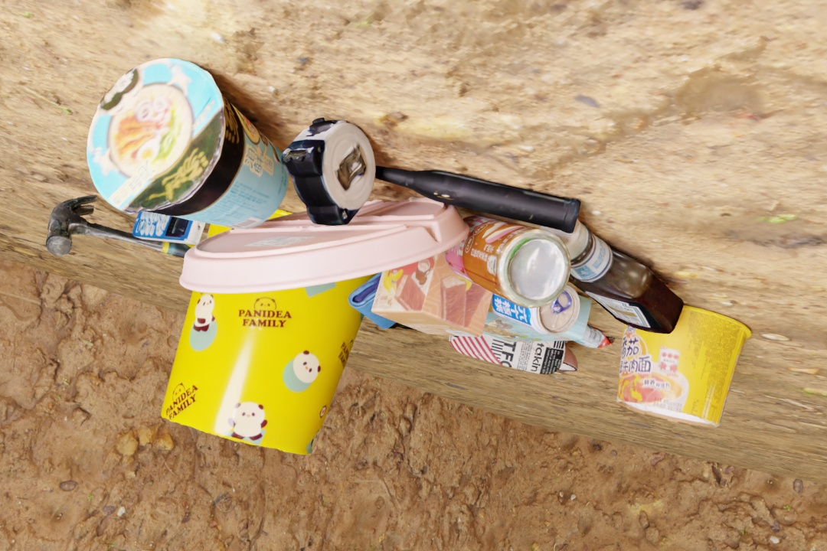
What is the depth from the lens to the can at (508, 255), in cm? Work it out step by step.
Edge pixels: (465, 220), (570, 271)
Actual span parallel to the image plane ≈ 9.3 cm
Span in the image = √((570 - 465)² + (271 - 220)²) = 117 px
Focal length ≈ 700 px
Distance from the camera = focal length × actual span / span in the image = 700 × 9.3 / 117 = 55.6 cm
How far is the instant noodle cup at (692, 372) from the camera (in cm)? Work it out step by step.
Edge pixels: (622, 342), (734, 372)
Actual span parallel to the image plane ≈ 12.8 cm
Span in the image = √((734 - 622)² + (372 - 342)²) = 116 px
Distance from the camera = focal length × actual span / span in the image = 700 × 12.8 / 116 = 77.2 cm
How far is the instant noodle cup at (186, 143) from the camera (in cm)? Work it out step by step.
Edge pixels: (86, 154), (282, 154)
Actual span parallel to the image plane ≈ 14.7 cm
Span in the image = 282 - 86 = 196 px
Distance from the camera = focal length × actual span / span in the image = 700 × 14.7 / 196 = 52.5 cm
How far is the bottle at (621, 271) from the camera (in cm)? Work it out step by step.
Edge pixels: (543, 227), (671, 331)
Actual span parallel to the image plane ≈ 14.5 cm
Span in the image = √((671 - 543)² + (331 - 227)²) = 165 px
Distance from the camera = focal length × actual span / span in the image = 700 × 14.5 / 165 = 61.5 cm
